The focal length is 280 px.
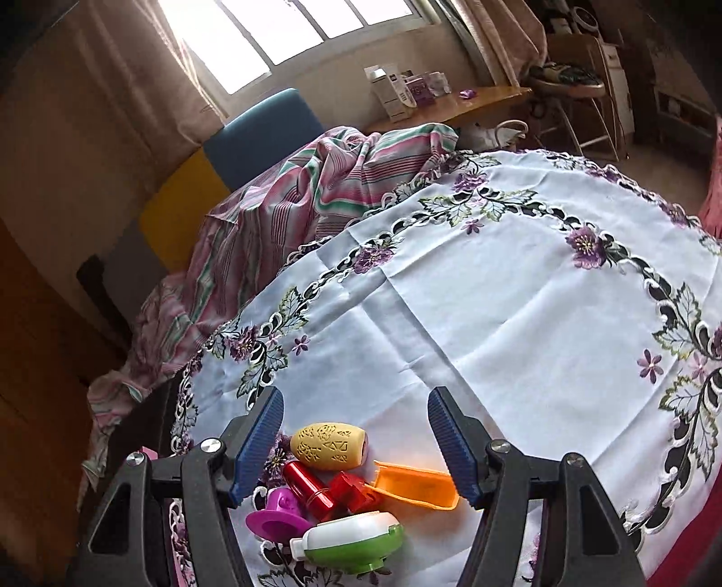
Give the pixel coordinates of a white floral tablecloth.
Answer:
(497, 307)

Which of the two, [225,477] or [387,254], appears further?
[387,254]

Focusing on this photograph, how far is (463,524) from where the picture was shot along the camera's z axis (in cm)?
13.8

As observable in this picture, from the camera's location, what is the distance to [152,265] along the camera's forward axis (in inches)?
33.19

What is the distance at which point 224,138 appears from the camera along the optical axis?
0.725 metres

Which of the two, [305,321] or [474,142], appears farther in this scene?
[474,142]

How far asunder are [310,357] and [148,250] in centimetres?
93.4

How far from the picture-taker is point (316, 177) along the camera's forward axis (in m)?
0.531

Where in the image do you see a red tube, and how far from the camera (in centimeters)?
(309, 490), 19.0 centimeters

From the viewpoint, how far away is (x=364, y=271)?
368mm

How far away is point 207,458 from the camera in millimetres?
65

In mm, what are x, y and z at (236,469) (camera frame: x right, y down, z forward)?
(-34, 44, 65)

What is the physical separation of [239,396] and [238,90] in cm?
123.3

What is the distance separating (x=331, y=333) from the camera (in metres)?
0.328

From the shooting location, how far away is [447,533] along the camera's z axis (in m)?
0.138

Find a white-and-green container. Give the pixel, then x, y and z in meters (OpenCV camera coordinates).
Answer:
[352, 538], at (-0.001, 0.132, 0.125)

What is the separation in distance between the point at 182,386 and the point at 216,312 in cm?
26.4

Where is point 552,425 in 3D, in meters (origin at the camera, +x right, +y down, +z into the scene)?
(0.140, 0.078, 0.149)

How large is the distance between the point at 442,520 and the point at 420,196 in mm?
424

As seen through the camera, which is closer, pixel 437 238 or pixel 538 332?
pixel 538 332

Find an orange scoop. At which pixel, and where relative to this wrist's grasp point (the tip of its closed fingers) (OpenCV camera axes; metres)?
(418, 490), offset (0.043, 0.086, 0.033)
